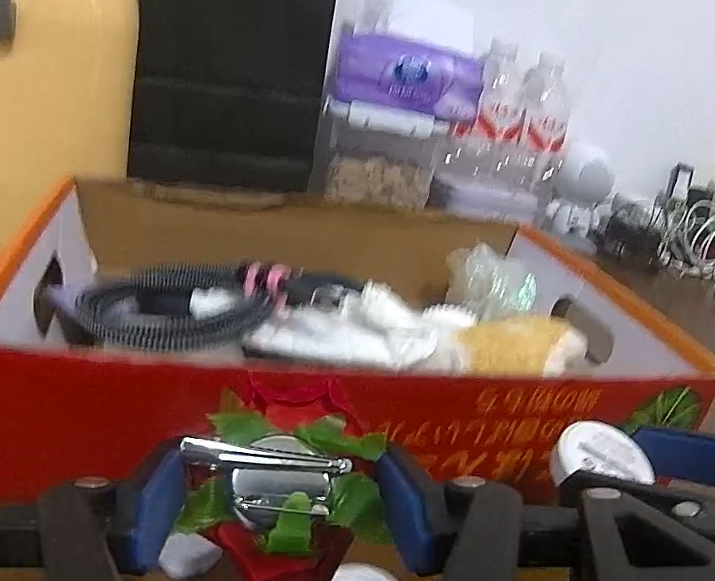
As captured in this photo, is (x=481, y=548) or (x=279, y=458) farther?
(x=279, y=458)

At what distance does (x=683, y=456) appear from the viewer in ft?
0.653

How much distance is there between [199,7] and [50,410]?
0.437 meters

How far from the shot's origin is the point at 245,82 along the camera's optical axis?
1.747 ft

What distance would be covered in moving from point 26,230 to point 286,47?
1.135ft

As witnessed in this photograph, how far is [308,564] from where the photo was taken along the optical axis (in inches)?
5.55

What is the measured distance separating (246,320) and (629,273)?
1.908 ft

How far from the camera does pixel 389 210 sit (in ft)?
1.396

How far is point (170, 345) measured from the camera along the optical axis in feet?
0.738

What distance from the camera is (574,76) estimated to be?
0.727 meters

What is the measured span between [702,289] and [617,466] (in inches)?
24.37

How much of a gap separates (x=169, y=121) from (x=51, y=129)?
0.541 ft

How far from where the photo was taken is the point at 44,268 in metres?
0.273

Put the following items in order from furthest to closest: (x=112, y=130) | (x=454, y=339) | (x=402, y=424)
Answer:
1. (x=112, y=130)
2. (x=454, y=339)
3. (x=402, y=424)

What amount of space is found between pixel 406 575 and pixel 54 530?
15.9 centimetres

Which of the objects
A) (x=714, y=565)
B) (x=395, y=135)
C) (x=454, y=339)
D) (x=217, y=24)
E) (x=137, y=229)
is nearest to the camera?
(x=714, y=565)

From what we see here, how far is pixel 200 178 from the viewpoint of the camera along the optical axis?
55.3cm

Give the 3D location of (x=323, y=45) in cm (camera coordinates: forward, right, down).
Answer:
(53.1, -2.7, -22.3)

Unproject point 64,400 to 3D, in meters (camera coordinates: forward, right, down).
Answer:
(0.178, -0.092, 0.035)

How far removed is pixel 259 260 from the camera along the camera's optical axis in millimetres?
417

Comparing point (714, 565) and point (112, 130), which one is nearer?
point (714, 565)

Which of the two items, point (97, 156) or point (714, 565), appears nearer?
point (714, 565)

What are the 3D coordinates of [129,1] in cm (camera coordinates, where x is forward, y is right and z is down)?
(39.4, -16.1, -21.4)
